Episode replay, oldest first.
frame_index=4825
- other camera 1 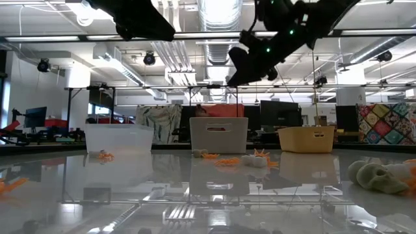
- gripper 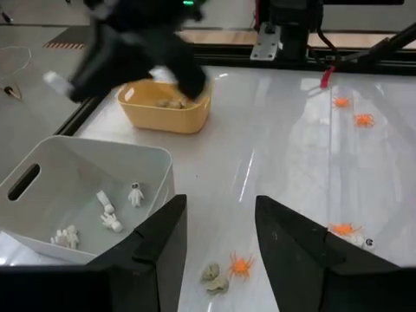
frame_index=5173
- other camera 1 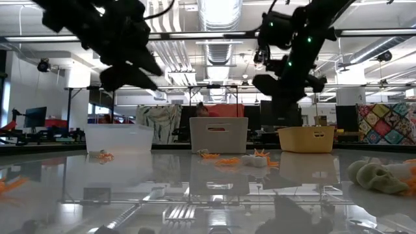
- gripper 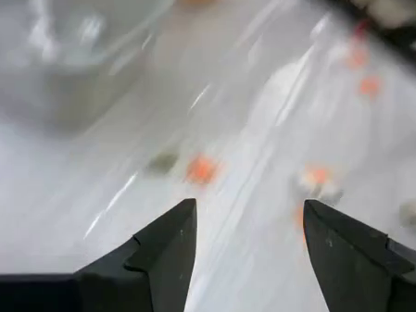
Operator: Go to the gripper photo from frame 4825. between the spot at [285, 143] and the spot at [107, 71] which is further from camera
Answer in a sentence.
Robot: It would be the spot at [285, 143].
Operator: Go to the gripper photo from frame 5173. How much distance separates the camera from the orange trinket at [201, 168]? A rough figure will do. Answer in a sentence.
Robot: The orange trinket at [201, 168] sits about 268 mm away.
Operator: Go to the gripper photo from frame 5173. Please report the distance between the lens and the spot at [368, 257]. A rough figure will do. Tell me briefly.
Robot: Estimated at 64 mm.
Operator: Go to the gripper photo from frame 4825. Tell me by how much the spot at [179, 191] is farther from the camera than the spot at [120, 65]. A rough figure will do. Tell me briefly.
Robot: Roughly 138 mm.
